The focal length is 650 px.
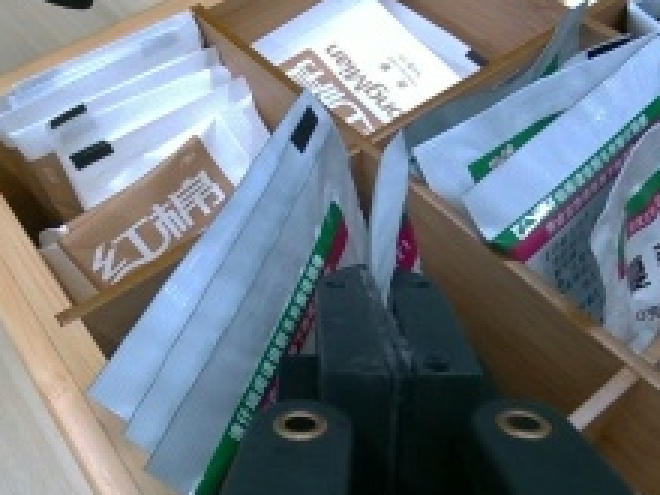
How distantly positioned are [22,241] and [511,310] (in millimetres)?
96

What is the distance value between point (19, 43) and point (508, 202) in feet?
0.883

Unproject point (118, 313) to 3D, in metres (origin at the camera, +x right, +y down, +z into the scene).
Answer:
(-0.040, 0.013, 0.122)

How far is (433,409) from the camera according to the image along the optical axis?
0.072 meters

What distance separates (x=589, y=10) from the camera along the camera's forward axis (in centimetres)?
16.8

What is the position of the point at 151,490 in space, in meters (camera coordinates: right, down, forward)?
(-0.027, 0.037, 0.096)

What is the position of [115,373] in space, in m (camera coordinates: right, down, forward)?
(-0.032, 0.019, 0.096)

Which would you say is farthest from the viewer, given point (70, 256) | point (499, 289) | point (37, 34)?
point (37, 34)

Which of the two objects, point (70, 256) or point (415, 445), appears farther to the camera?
point (70, 256)

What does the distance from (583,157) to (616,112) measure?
1.3 cm

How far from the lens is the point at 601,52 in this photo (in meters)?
0.157

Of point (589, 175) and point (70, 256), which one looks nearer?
point (589, 175)

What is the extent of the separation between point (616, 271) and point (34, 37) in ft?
0.941

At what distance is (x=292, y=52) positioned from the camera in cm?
19.1

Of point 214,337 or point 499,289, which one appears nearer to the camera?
point 214,337

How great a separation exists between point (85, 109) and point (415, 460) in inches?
4.94

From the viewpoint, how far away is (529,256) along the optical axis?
0.119 metres

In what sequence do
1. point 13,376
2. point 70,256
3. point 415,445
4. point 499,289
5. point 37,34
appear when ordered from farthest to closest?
point 37,34, point 13,376, point 70,256, point 499,289, point 415,445

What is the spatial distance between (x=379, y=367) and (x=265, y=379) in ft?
0.110

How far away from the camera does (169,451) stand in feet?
0.299

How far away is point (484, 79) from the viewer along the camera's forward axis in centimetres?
15.3

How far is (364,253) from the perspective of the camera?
125mm

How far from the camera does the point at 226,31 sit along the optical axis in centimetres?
17.0
